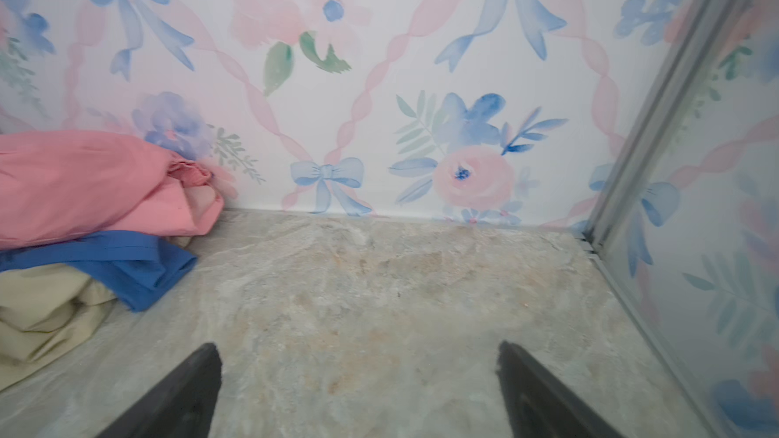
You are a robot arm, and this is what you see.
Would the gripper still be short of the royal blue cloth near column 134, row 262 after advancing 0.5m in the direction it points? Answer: No.
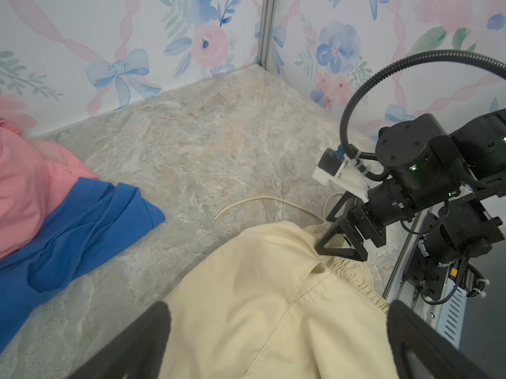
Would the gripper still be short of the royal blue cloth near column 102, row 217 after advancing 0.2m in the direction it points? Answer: Yes.
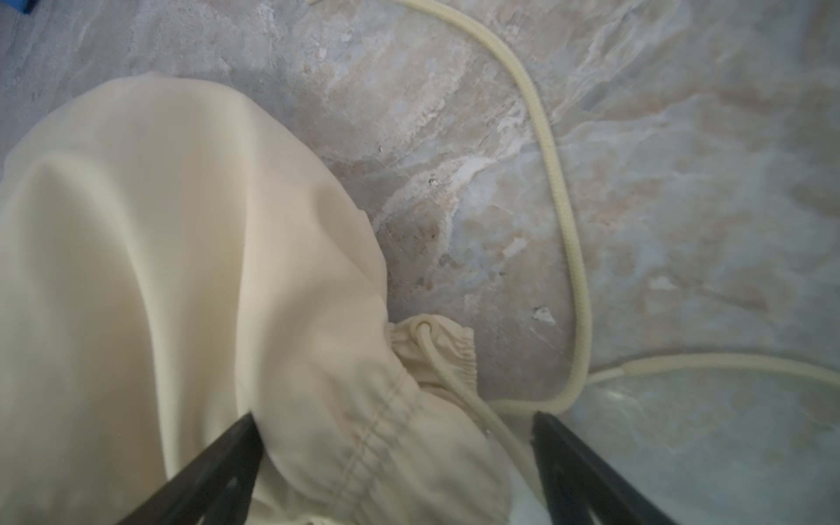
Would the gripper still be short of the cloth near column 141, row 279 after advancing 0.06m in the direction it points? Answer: No.
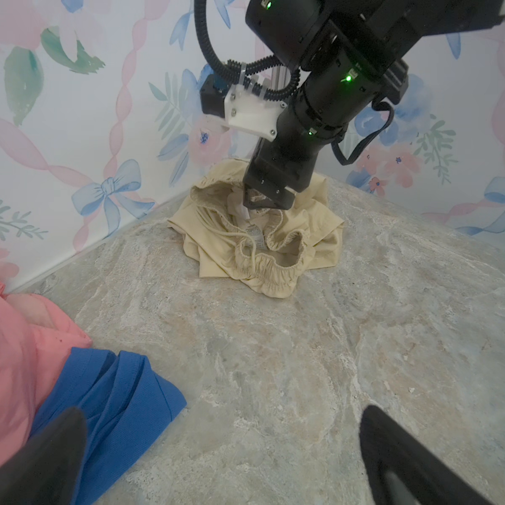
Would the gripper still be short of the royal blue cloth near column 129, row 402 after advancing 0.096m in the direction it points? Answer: Yes.
